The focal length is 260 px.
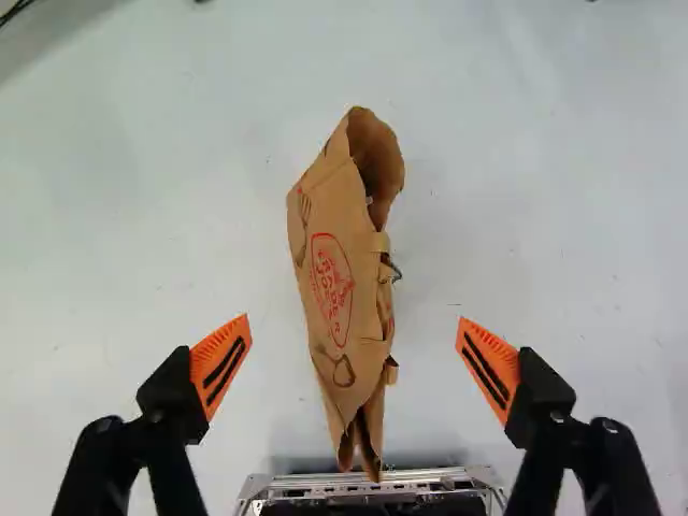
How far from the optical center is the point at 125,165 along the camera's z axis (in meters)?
0.555

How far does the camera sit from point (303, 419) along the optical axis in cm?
62.4

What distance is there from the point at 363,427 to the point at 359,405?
4.3 centimetres

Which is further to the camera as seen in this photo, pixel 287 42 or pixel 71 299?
pixel 71 299

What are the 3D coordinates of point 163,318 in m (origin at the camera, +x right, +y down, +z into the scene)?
(-0.449, 0.119, 0.596)

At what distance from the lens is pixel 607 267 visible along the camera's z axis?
585mm

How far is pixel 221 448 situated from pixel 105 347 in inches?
14.81

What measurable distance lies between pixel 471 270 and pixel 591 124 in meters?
0.414

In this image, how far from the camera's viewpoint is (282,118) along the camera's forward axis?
543mm

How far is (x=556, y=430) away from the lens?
0.098 meters

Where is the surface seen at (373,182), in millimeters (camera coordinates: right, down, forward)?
(21, -96, 286)

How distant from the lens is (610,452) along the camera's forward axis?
0.293 ft

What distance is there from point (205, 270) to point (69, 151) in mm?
407

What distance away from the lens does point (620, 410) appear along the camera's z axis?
62.7 cm

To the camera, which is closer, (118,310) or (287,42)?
(287,42)

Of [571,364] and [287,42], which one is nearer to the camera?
[287,42]

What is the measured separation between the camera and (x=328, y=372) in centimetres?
38.9
